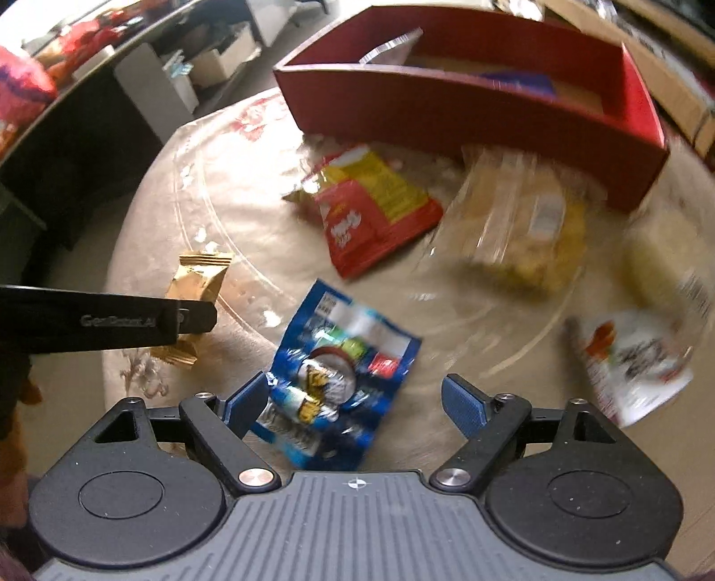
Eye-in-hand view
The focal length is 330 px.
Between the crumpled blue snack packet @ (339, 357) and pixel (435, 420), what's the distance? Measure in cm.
5.7 cm
